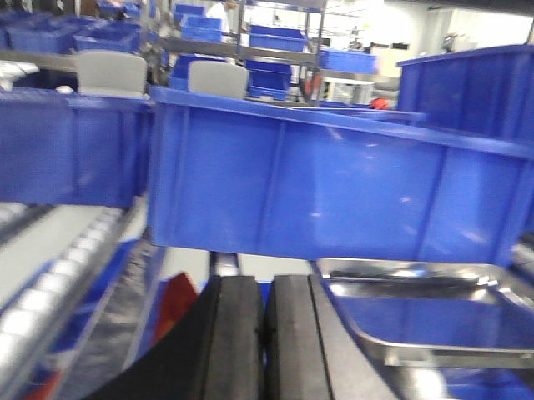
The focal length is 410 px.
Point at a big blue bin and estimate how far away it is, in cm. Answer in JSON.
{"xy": [254, 178], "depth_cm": 46.0}
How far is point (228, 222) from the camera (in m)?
0.47
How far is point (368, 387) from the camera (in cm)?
6.8
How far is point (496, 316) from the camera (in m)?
0.44
